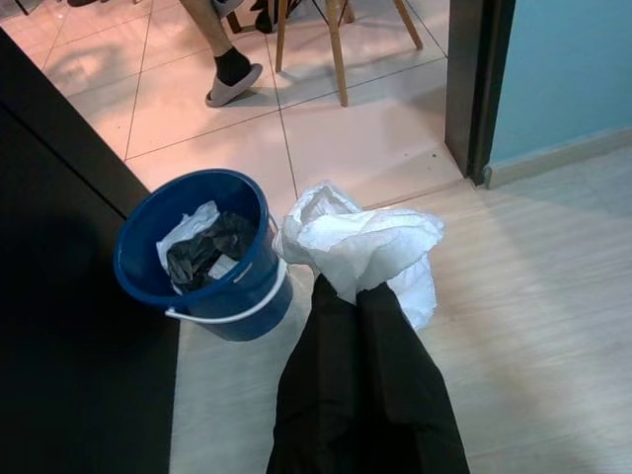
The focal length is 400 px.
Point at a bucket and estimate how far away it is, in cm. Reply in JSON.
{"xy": [247, 301], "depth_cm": 72.0}
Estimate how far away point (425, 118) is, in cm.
112.9
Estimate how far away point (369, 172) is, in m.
1.064
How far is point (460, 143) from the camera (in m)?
0.948
